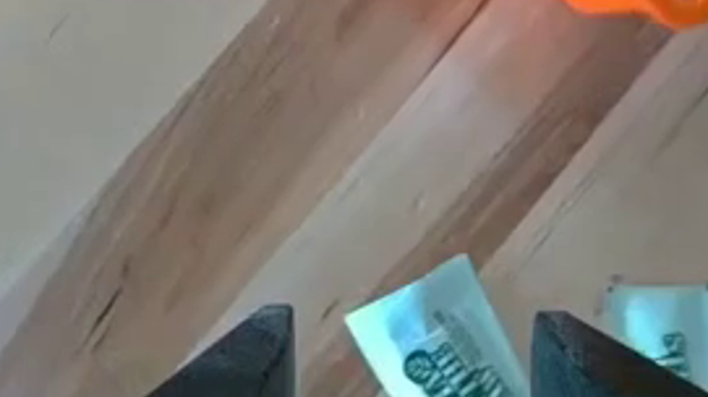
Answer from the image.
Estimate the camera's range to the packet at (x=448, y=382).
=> about 21.9 cm
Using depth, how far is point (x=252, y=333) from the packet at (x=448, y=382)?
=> about 13.1 cm
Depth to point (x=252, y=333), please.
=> about 9.7 cm
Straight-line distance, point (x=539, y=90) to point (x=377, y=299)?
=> about 7.1 cm
